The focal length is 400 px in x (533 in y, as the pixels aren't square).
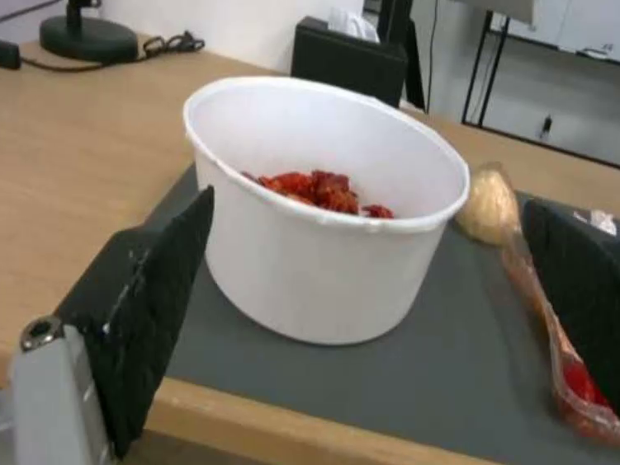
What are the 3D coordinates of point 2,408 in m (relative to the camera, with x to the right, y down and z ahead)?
(-0.058, 0.025, 0.080)

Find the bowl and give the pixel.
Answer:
(324,211)

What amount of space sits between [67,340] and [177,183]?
13.88 inches

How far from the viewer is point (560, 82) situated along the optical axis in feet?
8.921

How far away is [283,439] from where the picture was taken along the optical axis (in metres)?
0.252

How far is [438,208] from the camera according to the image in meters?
0.325

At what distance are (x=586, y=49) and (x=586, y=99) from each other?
0.338 meters

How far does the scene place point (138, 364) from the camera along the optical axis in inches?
3.50

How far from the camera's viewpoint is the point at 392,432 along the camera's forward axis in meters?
0.254

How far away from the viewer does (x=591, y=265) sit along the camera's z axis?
0.089 m

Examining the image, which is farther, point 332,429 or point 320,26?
point 320,26

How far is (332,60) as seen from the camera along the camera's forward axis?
0.701 meters

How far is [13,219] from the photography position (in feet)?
1.100

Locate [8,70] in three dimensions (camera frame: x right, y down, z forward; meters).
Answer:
(-0.401, -0.163, 0.553)

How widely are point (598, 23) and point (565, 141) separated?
0.656 metres

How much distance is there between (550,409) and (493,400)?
0.044m

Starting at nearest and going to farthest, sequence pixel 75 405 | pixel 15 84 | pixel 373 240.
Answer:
pixel 75 405 < pixel 373 240 < pixel 15 84

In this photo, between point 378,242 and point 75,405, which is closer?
point 75,405
